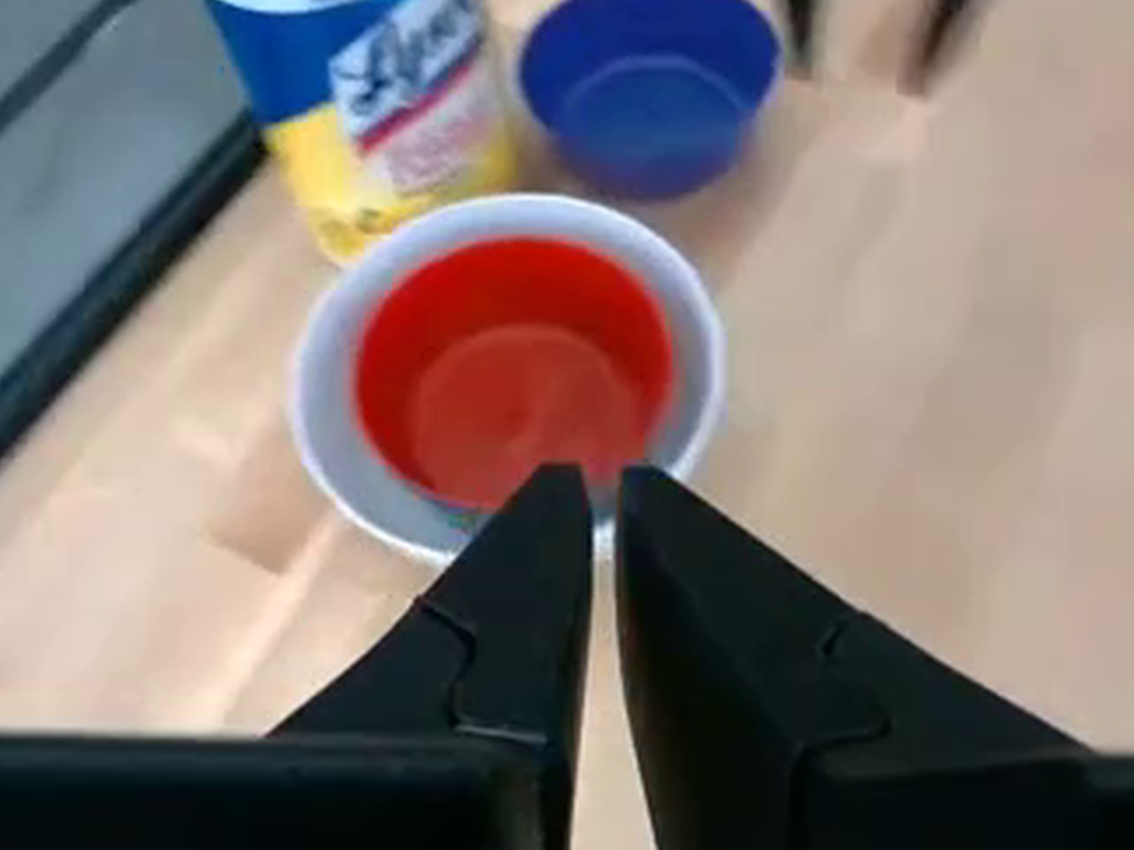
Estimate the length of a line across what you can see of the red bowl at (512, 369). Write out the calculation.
Real size ≈ 11.9 cm
Edge pixels: (359, 404), (667, 336)
Apparent size = √((667 − 359)² + (404 − 336)²) = 315 px
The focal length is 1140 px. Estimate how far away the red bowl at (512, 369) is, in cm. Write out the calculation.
Distance from the camera = focal length × real size / apparent size = 1140 × 11.9 / 315 = 43.1 cm
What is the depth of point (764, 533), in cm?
41.7
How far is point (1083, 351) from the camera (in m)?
0.44
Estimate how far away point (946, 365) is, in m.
0.45
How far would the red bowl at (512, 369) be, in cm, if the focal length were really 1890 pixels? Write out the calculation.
Distance from the camera = focal length × real size / apparent size = 1890 × 11.9 / 315 = 71.4 cm
